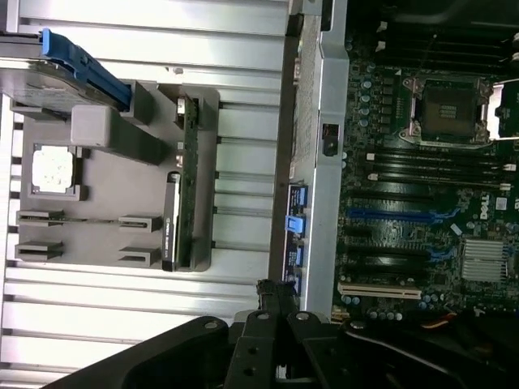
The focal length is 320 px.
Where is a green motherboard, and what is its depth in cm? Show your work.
Pixel: (427, 238)
Opposite edges: (425, 310), (440, 71)
Span in the image = √((440 − 425)² + (310 − 71)²) = 239 px
Actual span ≈ 25.7 cm
Depth = focal length × actual span ÷ span in the image = 320 × 25.7 ÷ 239 = 34.4 cm
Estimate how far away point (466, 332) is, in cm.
28.5
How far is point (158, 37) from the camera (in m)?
0.362
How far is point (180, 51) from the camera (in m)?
0.361
